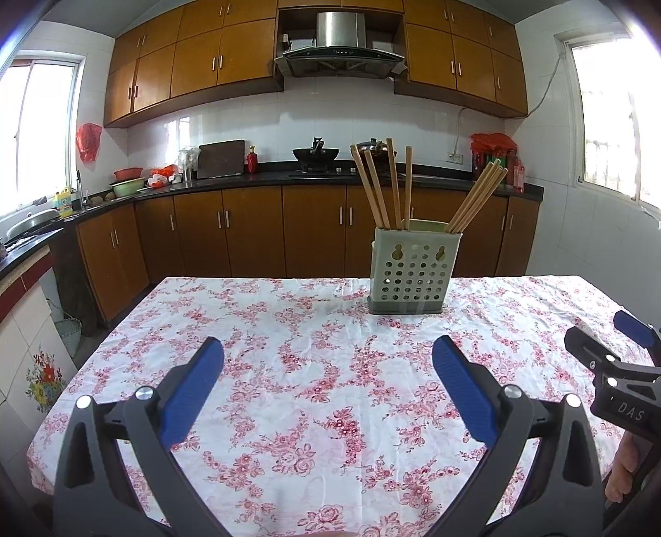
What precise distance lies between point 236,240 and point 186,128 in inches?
45.19

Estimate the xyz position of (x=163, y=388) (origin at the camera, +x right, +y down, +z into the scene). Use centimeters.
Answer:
(-5.8, 4.1, 6.8)

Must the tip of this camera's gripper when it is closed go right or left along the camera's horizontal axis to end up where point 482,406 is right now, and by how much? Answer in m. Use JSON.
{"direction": "right", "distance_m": 0.051}

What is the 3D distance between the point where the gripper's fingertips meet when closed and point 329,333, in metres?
0.211

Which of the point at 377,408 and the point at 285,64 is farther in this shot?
the point at 285,64

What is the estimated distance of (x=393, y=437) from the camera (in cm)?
18.8

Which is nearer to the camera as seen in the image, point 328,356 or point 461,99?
point 328,356

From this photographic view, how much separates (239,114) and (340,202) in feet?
3.636

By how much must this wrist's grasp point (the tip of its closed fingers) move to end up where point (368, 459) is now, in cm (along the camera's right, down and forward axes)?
(3.4, 12.5, 3.8)

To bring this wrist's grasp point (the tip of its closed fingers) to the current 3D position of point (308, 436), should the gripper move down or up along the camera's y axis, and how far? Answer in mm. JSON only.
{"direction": "down", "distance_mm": 115}

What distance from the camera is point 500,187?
4.727 ft

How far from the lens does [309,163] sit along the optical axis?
1.462m

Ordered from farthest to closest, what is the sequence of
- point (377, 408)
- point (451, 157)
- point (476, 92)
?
1. point (451, 157)
2. point (476, 92)
3. point (377, 408)

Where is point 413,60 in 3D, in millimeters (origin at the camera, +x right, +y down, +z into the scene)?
(540, -1334, 1146)

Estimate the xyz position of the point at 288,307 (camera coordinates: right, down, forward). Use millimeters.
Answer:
(-62, 59, 387)

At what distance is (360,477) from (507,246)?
1.831 metres

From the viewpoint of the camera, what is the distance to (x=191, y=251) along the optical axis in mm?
1449

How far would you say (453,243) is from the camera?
0.322 metres

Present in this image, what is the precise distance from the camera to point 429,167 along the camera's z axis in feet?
5.725

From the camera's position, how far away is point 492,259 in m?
1.504

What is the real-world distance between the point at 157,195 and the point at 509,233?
7.688 ft

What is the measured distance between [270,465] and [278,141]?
1900 millimetres

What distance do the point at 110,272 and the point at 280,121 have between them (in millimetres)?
1547

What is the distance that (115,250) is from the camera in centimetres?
114.3

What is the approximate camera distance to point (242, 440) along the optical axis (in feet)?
0.589

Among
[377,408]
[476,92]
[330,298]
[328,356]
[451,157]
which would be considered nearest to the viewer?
[377,408]

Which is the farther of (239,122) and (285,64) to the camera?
(239,122)
